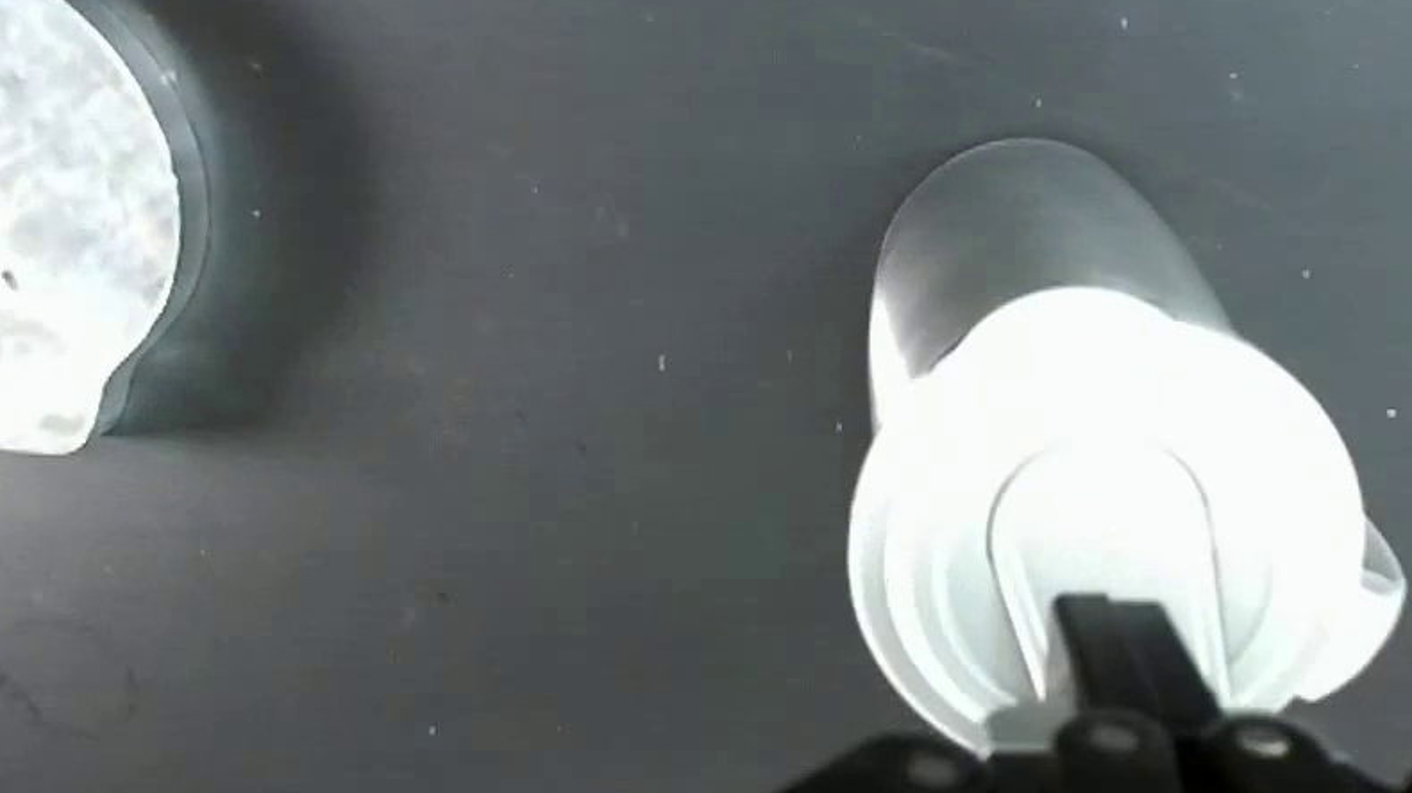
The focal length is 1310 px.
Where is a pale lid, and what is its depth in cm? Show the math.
Position in the image: (1096, 449)
Opposite edges: (849, 541), (1353, 473)
Size in pixels = √((1353 - 849)² + (541 - 473)²) = 509 px
Physical size ≈ 8.4 cm
Depth = focal length × physical size / size in pixels = 1310 × 8.4 / 509 = 21.6 cm
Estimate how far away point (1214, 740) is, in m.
0.129
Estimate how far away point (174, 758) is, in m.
0.536
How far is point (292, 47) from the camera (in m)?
0.427
